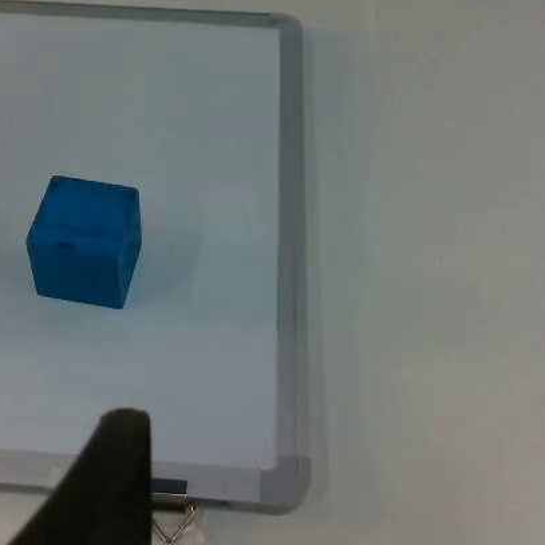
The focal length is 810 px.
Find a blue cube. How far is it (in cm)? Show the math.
Position in the image: (85, 240)
Edge pixels: (74, 301), (94, 181)
Apparent size = √((94 - 74)² + (301 - 181)²) = 122 px
Actual size ≈ 6.9 cm
Depth = focal length × actual size / apparent size = 810 × 6.9 / 122 = 45.8 cm
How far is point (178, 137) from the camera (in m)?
0.551
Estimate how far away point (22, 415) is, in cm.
41.8
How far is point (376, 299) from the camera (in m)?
0.470
